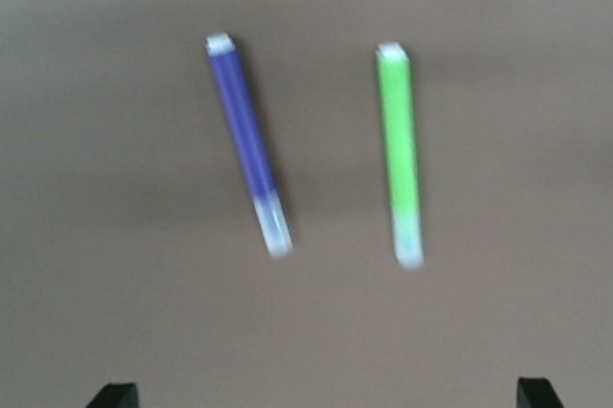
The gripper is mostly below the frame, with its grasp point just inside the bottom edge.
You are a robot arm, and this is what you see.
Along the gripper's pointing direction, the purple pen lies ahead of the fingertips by 209 millimetres.
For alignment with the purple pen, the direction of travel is left.
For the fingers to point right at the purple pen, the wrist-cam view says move up.
